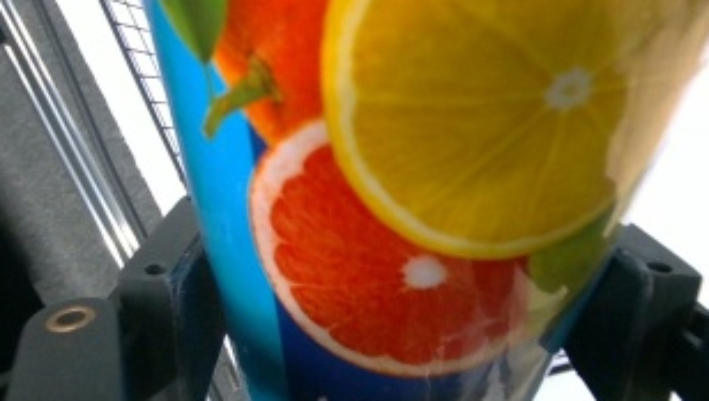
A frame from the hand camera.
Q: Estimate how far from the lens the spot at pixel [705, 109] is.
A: Estimated at 0.222 meters.
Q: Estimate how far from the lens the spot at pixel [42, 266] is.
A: Estimated at 1.264 meters.
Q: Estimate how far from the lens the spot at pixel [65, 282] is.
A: Estimated at 1.251 meters.
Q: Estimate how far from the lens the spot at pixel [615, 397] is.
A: Estimated at 0.077 meters.
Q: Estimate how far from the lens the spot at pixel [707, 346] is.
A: Estimated at 0.068 meters.
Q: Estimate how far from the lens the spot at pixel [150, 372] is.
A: Estimated at 0.074 meters.
